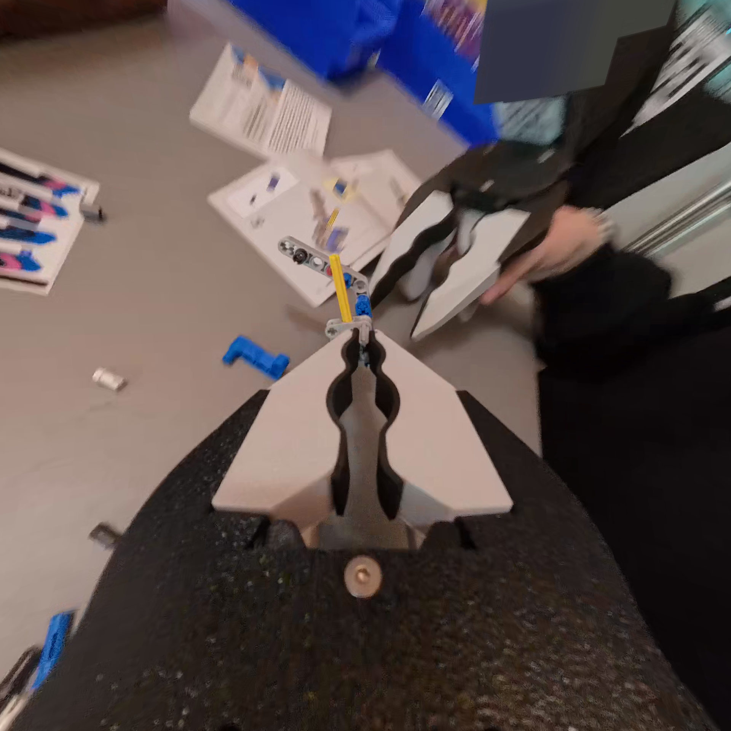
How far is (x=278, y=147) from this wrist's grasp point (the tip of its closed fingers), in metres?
0.225

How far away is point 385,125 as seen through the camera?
1.343 ft

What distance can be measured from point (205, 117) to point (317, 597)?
325 mm

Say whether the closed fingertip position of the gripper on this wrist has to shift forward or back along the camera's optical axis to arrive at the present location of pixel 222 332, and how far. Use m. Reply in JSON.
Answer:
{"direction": "forward", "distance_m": 0.019}

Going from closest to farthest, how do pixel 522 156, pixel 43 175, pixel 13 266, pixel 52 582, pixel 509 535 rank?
pixel 509 535, pixel 52 582, pixel 13 266, pixel 43 175, pixel 522 156

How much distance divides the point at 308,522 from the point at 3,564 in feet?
0.365

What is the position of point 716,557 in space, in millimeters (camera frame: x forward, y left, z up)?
(155, -178, -97)

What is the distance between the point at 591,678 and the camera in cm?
4.0

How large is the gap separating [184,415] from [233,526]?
102mm

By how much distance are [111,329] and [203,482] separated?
0.398ft

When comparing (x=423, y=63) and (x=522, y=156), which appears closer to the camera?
(x=522, y=156)

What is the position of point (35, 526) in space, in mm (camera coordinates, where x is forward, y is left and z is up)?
(106, 114, -56)

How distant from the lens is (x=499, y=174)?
0.679 ft

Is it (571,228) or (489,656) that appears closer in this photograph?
(489,656)

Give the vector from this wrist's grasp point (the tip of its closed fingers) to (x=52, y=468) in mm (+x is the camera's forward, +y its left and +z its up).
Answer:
(-38, 117, -53)

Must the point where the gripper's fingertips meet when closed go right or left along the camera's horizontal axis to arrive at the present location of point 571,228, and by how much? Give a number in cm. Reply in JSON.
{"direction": "right", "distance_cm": 15.9}

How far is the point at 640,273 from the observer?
0.280 meters

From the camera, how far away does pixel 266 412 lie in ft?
0.290

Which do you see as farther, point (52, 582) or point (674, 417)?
point (674, 417)

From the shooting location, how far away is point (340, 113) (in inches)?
14.18

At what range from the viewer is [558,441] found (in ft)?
0.860

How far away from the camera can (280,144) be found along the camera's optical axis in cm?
27.1

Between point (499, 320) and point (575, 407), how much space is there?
10.9 centimetres

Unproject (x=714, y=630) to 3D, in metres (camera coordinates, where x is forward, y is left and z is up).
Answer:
(0.142, -0.162, -0.123)

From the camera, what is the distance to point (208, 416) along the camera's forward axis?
14.8cm

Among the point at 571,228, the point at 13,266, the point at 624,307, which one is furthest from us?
the point at 624,307

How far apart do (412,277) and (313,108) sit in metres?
0.231
